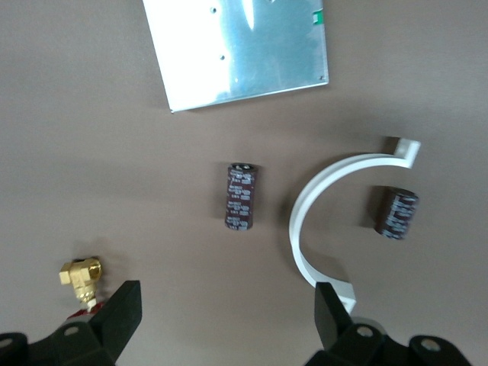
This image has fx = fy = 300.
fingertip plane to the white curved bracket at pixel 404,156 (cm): 11.4
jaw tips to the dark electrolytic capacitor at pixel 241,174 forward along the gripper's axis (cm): 11.5
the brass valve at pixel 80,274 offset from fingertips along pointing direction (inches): 5.9
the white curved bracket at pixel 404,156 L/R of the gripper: right
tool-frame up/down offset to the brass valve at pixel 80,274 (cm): down 4.7
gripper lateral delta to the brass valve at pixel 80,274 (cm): left 17.1
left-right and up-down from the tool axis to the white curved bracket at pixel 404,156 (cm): right 15.5; up 8.0
